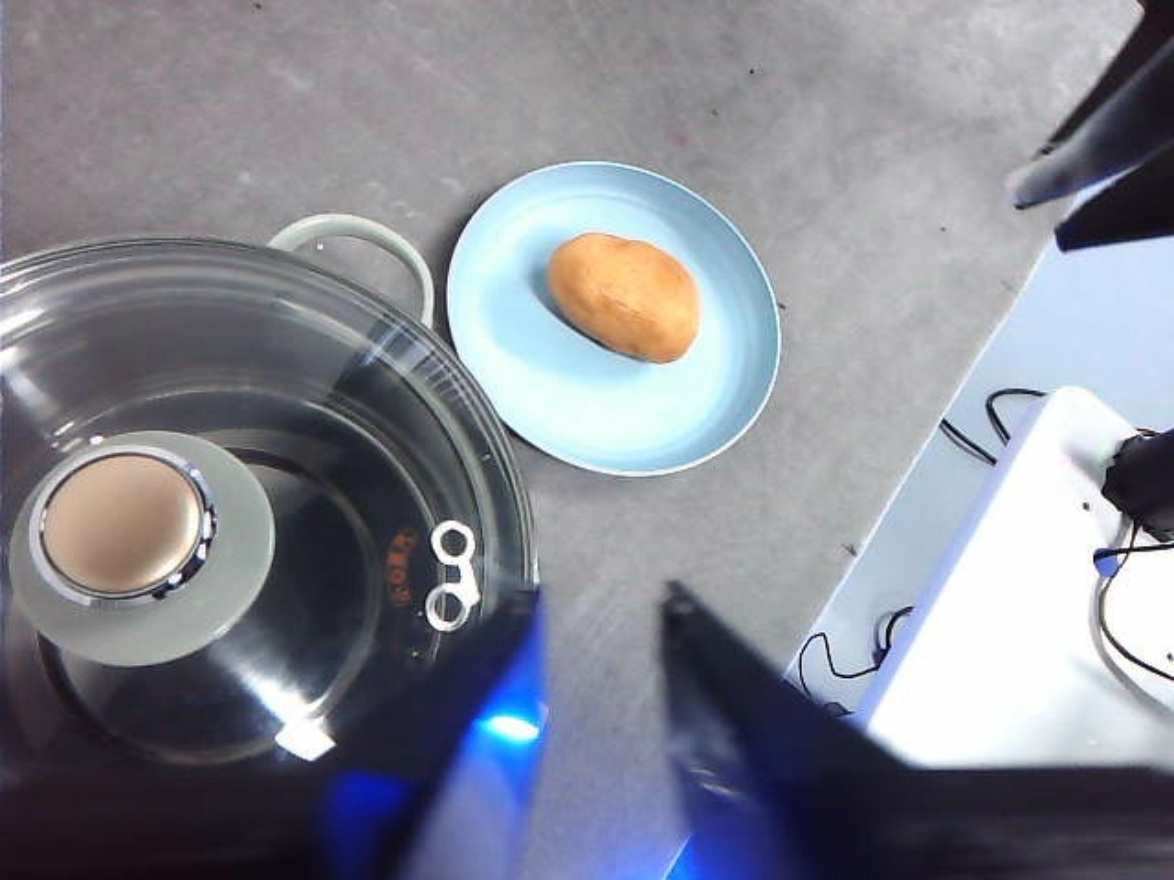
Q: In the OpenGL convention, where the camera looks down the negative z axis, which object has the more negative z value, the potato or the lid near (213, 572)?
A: the potato
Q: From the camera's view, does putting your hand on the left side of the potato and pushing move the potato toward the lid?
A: no
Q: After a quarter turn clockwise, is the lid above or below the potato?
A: above
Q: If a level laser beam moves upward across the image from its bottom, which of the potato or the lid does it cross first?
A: the lid
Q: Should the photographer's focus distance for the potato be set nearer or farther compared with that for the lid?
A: farther
